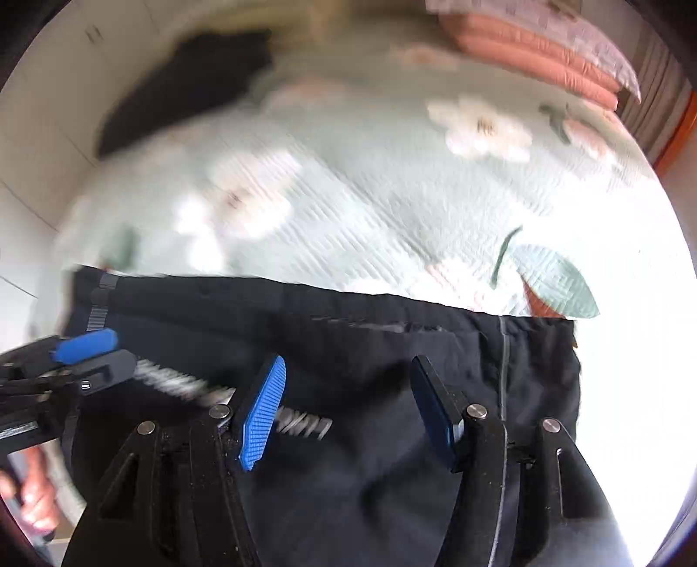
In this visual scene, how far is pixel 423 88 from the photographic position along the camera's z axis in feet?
1.18

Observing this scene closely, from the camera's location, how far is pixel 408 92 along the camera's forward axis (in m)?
0.36

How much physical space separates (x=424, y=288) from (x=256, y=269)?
18.5 centimetres

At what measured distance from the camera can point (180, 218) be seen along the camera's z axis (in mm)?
323

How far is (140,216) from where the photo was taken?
33.3 centimetres

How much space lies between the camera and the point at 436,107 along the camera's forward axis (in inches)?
13.58

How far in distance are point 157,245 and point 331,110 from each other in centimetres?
33.8

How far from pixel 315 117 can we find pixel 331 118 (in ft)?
0.09

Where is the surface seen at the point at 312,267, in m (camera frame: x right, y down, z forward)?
(-0.039, -0.025, 0.285)

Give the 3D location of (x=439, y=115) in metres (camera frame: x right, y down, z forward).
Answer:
(0.145, -0.278, 0.340)

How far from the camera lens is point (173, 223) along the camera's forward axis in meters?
0.32

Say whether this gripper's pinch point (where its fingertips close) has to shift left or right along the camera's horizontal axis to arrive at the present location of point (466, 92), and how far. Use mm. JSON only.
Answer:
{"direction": "right", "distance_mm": 217}

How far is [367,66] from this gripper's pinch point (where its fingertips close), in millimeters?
565

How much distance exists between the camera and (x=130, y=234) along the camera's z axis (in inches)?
12.53

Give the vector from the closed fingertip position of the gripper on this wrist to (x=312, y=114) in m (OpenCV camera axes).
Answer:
(-0.060, -0.320, 0.233)

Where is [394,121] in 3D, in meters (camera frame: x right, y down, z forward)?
(0.070, -0.256, 0.342)

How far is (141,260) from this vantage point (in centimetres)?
29.6

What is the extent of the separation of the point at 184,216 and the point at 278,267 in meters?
0.18

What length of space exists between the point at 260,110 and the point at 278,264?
1.062 ft

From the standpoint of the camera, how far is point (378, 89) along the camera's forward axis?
36.8 centimetres

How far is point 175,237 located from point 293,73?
424 mm
